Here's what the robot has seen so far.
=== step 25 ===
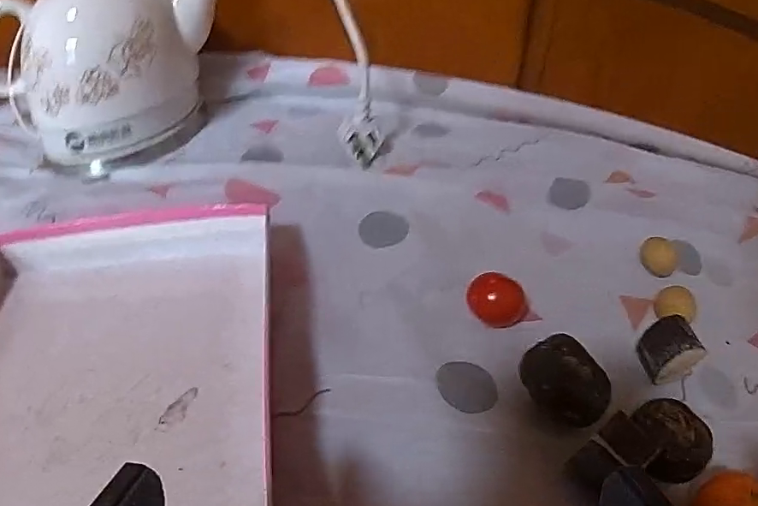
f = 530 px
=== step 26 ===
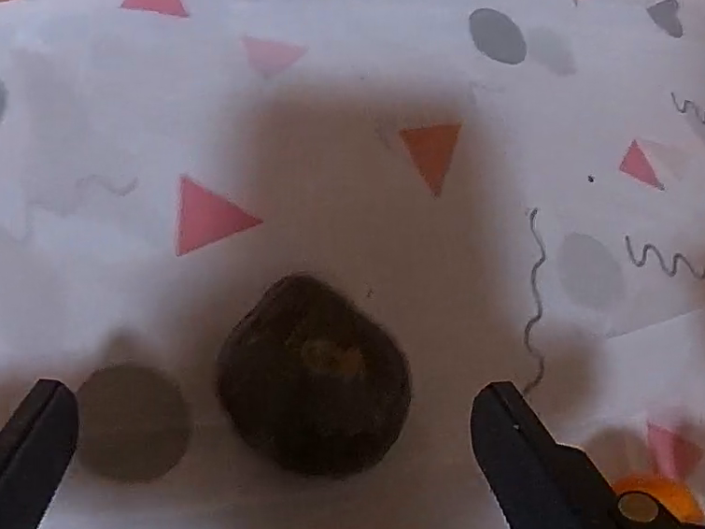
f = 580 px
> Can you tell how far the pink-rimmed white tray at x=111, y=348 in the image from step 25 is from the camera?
Approx. 9.5 inches
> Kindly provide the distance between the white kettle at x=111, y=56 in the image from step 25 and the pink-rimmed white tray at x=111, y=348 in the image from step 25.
Approx. 8.5 inches
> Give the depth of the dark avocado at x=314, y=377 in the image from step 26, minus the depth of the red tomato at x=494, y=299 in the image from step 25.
-5.4 inches
